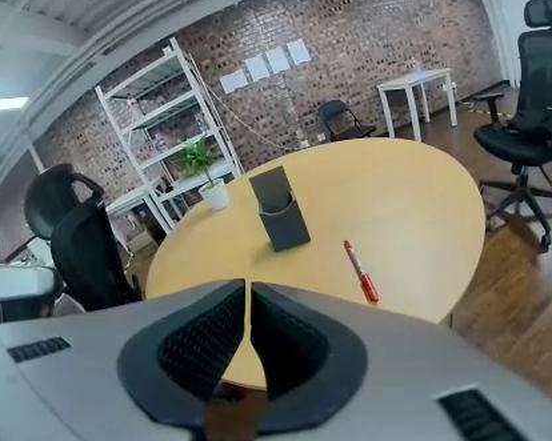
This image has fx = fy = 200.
camera-to-marker seen at (x=362, y=273) minus camera-to-point (x=387, y=300), in m? 0.05
How far into the scene is point (x=259, y=151), counting from the camera, in m? 2.43
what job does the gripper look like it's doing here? It looks like it's about to pick up the red pen, maybe to put it in the dark holder.
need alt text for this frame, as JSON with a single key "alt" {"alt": "Wrist camera view of a gripper over a light wood table in a room with a brick wall"}
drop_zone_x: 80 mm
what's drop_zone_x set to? 80 mm
Report the depth value at the holder seen at (x=284, y=215). Answer in m. 0.42
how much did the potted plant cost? Can't tell the plant's price from a photo.
